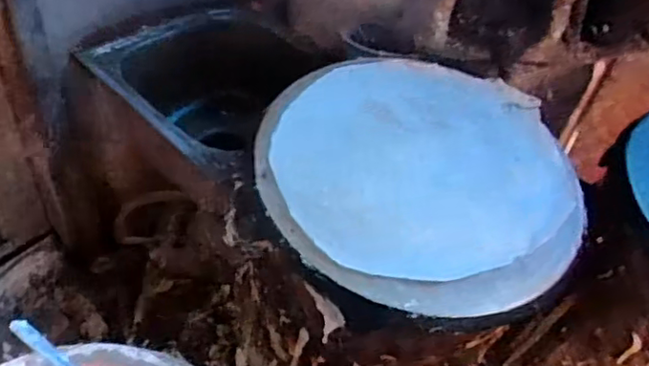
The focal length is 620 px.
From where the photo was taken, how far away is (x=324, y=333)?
2.408 ft

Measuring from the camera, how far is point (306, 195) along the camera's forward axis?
0.696 m

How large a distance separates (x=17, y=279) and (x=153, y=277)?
1.340 ft

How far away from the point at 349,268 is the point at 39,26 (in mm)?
673

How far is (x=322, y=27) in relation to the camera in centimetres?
116.7

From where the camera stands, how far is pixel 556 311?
38.36 inches

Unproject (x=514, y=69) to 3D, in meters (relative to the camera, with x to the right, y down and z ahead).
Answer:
(0.289, -0.175, 0.995)

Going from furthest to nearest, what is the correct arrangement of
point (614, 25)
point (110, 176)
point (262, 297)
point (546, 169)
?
point (110, 176) → point (614, 25) → point (262, 297) → point (546, 169)

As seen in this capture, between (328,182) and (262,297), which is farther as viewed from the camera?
(262,297)

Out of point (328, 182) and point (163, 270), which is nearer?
point (328, 182)

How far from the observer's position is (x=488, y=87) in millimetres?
834

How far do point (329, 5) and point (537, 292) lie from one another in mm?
683

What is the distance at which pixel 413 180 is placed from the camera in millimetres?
719

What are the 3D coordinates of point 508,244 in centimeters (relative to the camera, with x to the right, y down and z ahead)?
(19.4, 6.6, 69.0)

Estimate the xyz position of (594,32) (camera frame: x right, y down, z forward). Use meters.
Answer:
(0.407, -0.228, 0.998)

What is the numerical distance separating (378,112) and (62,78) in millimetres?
614

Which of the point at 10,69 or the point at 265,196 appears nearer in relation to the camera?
the point at 265,196

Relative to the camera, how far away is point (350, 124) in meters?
0.764

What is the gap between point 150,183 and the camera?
151.1 centimetres

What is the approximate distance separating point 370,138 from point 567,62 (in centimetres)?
45.3

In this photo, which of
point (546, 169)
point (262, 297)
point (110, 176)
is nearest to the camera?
point (546, 169)

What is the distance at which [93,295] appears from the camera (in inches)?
58.49

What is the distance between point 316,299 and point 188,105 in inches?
29.91
